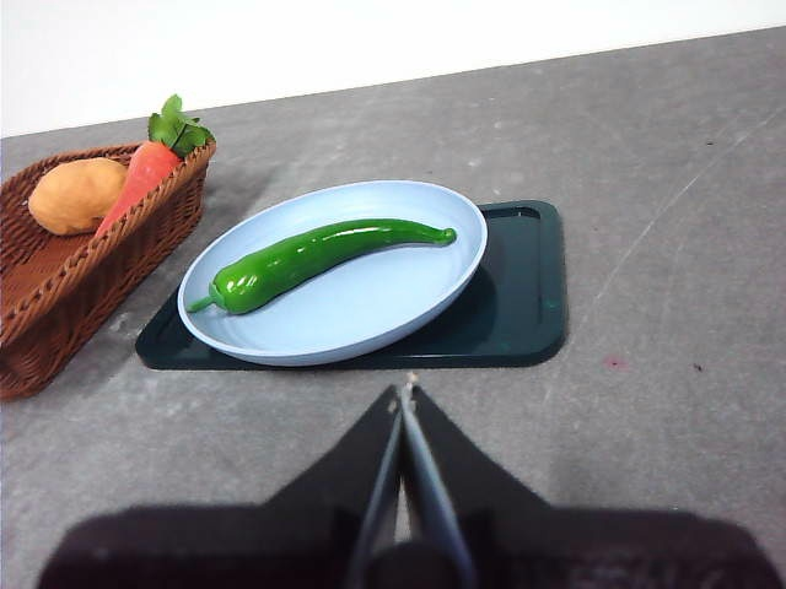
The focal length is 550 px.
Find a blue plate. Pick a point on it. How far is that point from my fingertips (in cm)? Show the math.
Where the fingertips would meet: pixel (407, 425), depth ≈ 12.3 cm
Blue plate: pixel (370, 301), depth ≈ 34.4 cm
Ahead = object depth - fingertip depth = 34.4 - 12.3 = 22.1 cm
Right of the fingertips ≈ -2.1 cm
Down from the fingertips ≈ -2.4 cm
Distance = √(ahead² + right² + down²) = √(22.1² + (-2.1)² + (-2.4)²) = 22.3 cm
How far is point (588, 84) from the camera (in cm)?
58.0
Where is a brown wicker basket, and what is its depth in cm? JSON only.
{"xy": [64, 282], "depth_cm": 32.5}
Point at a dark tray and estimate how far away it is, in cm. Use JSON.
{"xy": [506, 319], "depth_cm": 31.2}
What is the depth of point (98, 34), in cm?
74.0
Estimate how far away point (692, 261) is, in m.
0.324
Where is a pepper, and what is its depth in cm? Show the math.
Pixel: (263, 275)
Edge pixels: (208, 294), (419, 223)
Span in the image = √((419 - 208)² + (294 - 223)²) = 223 px
Real span ≈ 14.5 cm
Distance = focal length · real span / span in the image = 550 · 14.5 / 223 = 35.8 cm
